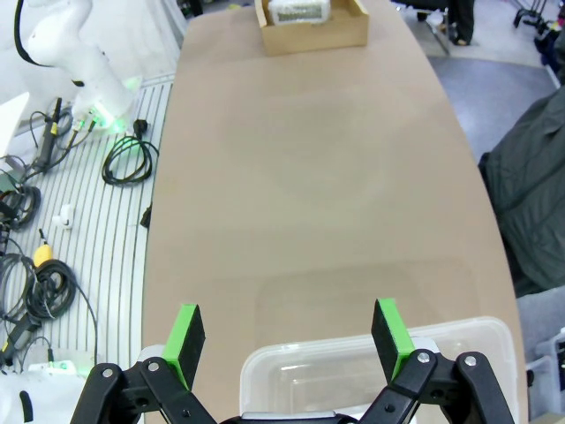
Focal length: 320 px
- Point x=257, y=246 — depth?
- Approximately 497 millimetres
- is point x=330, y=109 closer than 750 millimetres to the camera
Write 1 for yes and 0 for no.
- 1
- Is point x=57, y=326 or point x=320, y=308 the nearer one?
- Point x=320, y=308
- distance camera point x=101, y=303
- Approximately 621 millimetres
